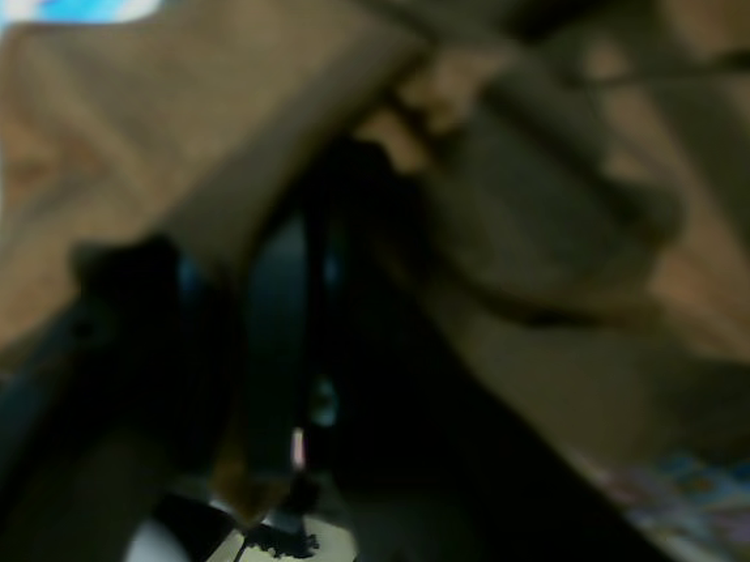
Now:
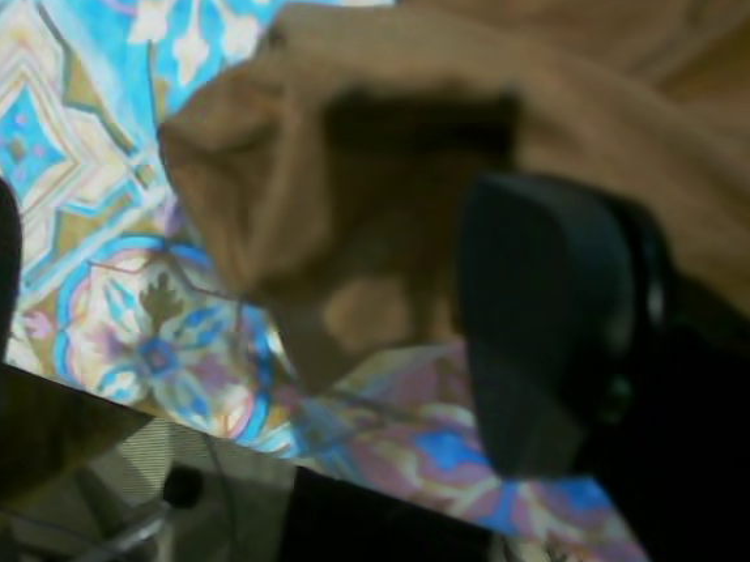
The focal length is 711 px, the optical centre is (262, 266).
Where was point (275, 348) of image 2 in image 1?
hidden
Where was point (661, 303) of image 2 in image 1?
on the gripper
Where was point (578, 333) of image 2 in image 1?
on the gripper
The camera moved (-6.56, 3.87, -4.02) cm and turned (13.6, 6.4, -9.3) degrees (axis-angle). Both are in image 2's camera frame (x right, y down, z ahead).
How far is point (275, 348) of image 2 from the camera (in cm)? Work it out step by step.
In image 1: hidden, so can't triangulate
Depth: about 24.0 cm
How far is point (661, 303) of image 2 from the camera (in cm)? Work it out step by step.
In image 1: it moves with the camera, so can't triangulate
Depth: about 6.9 cm
